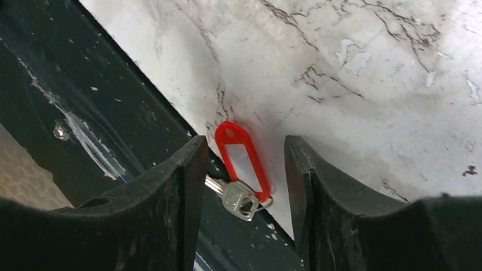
**If the dark rail at (99, 110) started tipping sideways toward the red tag at (242, 160), which side of the dark rail at (99, 110), left or right as the camera sees it, would need a brace?**
right

**Suppose the robot picks up the red tag at (242, 160), then the dark rail at (99, 110). Which way does its hand move between the picks, right or left?**
left

